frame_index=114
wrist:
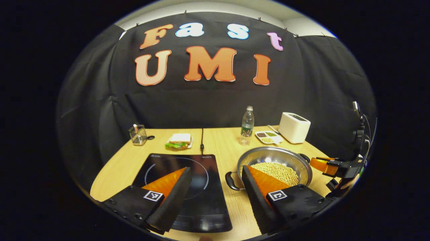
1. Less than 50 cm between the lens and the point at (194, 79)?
no
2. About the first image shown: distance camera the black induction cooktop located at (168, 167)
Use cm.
about 32.3 cm
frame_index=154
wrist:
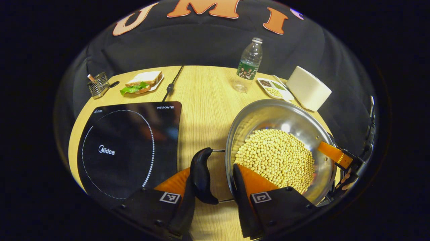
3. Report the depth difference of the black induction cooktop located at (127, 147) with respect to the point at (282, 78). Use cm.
about -44.8 cm
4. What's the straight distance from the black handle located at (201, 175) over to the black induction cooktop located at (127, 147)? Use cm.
about 13.6 cm
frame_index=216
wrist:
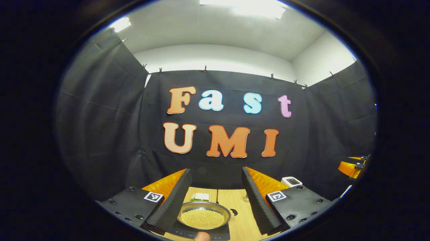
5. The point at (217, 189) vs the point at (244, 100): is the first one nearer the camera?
yes
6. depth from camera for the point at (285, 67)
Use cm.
about 160.2 cm
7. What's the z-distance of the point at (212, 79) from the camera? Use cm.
about 106.2 cm
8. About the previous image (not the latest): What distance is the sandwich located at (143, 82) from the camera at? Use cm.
about 26.7 cm
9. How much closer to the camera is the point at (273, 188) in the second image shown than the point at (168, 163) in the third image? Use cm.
84.6 cm
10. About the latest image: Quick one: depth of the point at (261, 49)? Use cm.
about 163.2 cm
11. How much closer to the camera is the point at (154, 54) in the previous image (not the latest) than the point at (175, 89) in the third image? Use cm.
61.2 cm
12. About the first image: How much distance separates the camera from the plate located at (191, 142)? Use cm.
about 57.4 cm
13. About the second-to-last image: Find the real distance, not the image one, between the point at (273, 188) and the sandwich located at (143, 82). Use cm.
about 41.3 cm
